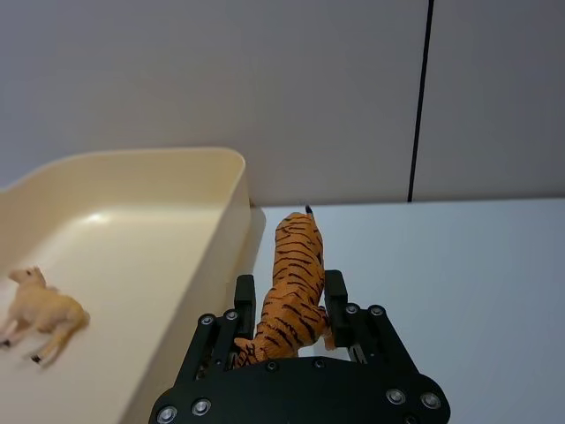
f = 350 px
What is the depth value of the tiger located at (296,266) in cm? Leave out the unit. 16.1
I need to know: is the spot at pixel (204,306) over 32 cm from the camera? no
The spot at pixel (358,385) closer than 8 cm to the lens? no
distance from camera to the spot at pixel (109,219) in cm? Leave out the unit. 42.2
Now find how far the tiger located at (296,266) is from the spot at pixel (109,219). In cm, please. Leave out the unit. 33.9
